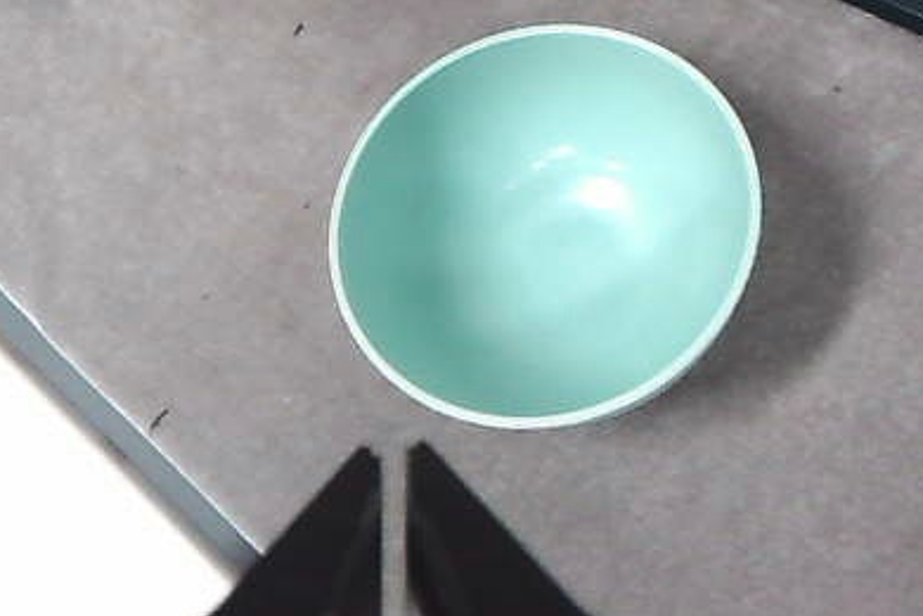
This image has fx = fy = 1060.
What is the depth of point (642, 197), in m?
0.34
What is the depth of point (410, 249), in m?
0.34
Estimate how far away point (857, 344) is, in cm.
30.5
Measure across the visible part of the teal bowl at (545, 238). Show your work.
True span: about 12.5 cm
Edges: (332, 226), (758, 226)
Span in pixels = 758 - 332 = 426 px
